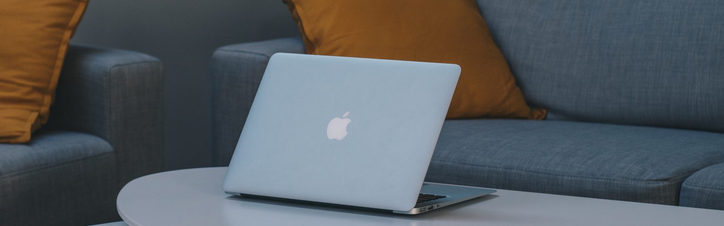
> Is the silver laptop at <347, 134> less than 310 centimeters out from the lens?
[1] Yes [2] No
[1]
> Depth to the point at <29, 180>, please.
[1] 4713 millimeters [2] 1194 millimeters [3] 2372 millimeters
[3]
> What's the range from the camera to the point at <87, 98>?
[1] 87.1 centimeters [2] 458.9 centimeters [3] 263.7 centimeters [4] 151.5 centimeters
[3]
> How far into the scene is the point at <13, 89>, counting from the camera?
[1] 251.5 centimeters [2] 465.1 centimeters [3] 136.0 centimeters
[1]
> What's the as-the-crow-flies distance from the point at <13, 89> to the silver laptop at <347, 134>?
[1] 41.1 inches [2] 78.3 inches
[1]
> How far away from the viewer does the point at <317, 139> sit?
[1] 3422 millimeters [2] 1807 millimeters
[2]
